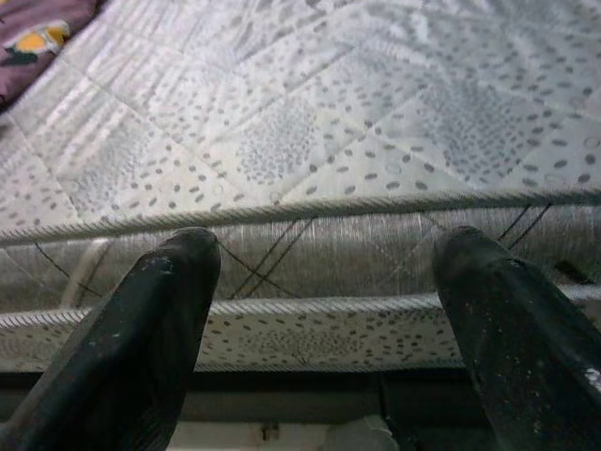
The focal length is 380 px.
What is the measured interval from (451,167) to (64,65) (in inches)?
20.81

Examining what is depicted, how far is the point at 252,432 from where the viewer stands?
21.90 inches

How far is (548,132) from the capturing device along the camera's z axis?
0.819ft

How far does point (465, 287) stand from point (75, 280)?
0.297 metres

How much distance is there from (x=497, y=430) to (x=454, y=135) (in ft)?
0.751

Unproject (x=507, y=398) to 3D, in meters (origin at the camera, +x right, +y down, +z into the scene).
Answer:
(0.036, 0.031, 0.067)

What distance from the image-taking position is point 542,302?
2.47 inches

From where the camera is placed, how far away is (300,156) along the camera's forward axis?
11.30 inches

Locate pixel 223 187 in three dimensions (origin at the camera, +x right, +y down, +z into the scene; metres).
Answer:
(-0.059, -0.029, 0.283)

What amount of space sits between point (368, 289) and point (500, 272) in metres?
0.188

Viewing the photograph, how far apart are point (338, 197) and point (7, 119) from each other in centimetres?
42.3

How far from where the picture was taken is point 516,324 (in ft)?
0.211

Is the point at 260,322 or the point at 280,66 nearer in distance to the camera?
the point at 260,322

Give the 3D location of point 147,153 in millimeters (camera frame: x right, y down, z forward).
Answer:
(-137, -64, 333)

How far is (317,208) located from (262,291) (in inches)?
2.80

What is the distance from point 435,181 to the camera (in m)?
0.243

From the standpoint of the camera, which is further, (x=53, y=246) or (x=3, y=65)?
(x=3, y=65)

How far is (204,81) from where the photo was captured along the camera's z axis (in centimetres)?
39.7

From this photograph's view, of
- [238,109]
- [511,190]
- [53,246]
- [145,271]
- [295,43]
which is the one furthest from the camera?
[295,43]

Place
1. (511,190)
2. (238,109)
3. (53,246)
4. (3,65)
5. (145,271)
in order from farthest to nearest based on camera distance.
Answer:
(3,65) > (238,109) > (53,246) > (511,190) > (145,271)

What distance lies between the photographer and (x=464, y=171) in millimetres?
244

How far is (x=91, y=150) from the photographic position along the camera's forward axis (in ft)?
1.167

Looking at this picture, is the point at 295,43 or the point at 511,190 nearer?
the point at 511,190
